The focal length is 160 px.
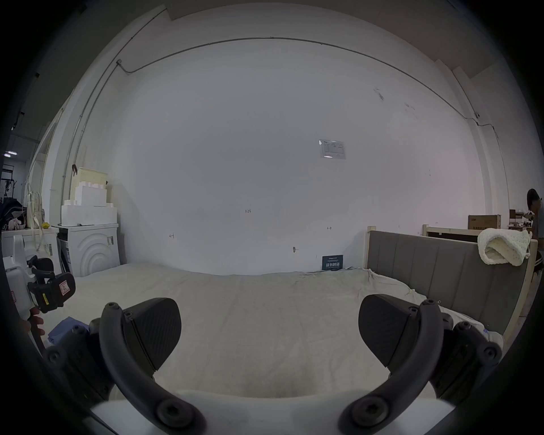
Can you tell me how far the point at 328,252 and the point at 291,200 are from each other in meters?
0.491

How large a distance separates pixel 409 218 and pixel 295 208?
1.169 meters

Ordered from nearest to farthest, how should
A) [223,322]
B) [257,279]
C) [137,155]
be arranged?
[223,322], [257,279], [137,155]

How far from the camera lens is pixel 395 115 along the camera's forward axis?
120.2 centimetres

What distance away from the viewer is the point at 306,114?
3.861ft

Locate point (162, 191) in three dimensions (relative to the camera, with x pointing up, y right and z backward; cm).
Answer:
(22.6, -92.3, -114.6)

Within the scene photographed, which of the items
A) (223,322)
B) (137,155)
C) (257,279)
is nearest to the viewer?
(223,322)

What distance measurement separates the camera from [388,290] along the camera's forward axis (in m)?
0.648

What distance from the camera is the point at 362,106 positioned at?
119.0 cm

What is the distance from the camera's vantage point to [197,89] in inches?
45.24

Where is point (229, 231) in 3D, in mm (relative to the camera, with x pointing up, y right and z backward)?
(-99, -313, -1161)

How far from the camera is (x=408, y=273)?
630mm

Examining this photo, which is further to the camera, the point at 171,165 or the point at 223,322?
the point at 171,165

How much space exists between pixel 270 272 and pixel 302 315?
0.597 m

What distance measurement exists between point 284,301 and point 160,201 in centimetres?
121.7

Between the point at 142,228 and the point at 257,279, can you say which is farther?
the point at 142,228

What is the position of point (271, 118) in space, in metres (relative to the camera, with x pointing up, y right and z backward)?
(0.816, -0.008, -1.169)

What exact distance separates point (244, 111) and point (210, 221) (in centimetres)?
95.1

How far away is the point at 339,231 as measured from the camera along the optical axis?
118.5cm

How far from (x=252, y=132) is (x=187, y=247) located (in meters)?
1.056

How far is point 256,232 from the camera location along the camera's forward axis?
3.829 ft

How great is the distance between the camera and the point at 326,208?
118.3 centimetres
